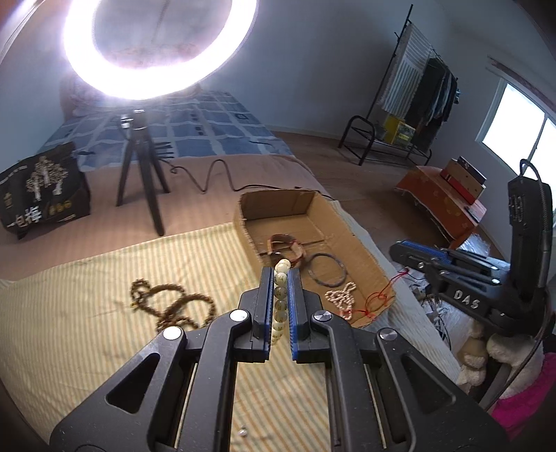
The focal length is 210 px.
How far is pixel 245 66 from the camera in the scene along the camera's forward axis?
4.166 ft

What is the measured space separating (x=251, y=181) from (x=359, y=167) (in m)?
1.459

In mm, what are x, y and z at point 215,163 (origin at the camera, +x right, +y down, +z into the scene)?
(-158, -140, 516)

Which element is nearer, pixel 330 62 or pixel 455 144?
pixel 330 62

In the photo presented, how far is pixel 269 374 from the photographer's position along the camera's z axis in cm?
21.1

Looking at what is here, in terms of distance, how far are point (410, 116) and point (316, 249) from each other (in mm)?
2400

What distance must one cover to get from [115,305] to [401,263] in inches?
13.37

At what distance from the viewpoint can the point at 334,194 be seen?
1.235 meters

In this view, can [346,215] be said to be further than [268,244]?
Yes

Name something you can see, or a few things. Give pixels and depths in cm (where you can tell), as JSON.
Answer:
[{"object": "tripod", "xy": [142, 167], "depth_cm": 27.1}, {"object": "pale bead string", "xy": [342, 298]}, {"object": "black bag", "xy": [41, 191]}, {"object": "brown bead necklace", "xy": [173, 306]}, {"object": "cream bead bracelet", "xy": [280, 296]}]

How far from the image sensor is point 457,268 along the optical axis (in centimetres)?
11.8

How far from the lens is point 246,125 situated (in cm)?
84.0

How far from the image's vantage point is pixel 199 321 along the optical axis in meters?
0.237

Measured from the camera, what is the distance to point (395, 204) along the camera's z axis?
1.397 m

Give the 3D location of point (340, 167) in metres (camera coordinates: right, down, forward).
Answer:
(0.481, -0.402, 1.575)

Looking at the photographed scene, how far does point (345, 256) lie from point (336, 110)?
6.359 ft

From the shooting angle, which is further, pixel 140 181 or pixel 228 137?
pixel 228 137

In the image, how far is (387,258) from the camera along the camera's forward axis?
3.077 feet
